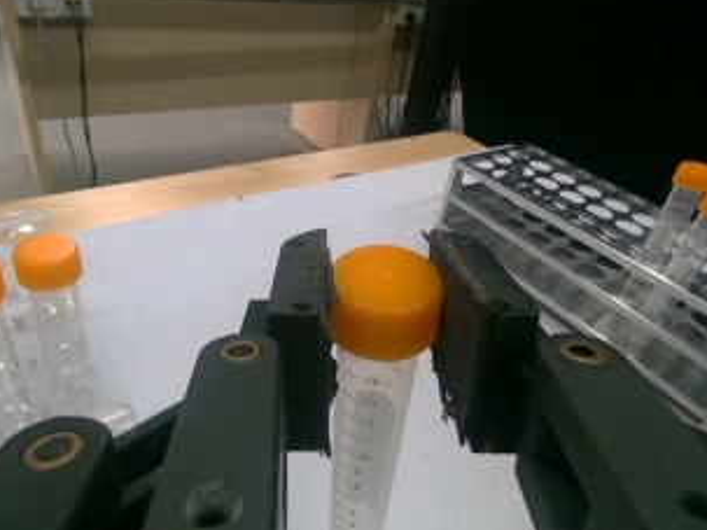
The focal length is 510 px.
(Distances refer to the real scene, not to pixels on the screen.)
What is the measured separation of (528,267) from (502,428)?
33.4 centimetres

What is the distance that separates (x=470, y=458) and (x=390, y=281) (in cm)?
20.7

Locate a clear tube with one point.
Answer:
(388,302)

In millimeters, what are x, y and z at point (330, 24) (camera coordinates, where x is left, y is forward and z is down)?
(76, 1611, -767)

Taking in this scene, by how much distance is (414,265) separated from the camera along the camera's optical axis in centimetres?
10.4

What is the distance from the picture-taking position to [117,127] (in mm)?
2123

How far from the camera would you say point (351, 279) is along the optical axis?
0.100 metres

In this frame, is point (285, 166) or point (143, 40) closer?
point (285, 166)

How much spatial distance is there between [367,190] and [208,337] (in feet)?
0.825

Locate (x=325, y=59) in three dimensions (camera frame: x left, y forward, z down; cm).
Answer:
(9.4, 166.7, -67.7)

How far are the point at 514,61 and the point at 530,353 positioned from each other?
1.451 meters

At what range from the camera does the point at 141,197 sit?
0.465 meters

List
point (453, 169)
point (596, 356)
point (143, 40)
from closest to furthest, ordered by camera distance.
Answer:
point (596, 356)
point (453, 169)
point (143, 40)

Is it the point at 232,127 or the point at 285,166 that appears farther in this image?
the point at 232,127

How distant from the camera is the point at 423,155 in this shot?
65.1cm

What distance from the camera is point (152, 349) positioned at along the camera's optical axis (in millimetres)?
296

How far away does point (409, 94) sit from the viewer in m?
1.576

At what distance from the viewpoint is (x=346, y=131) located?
194.0 cm
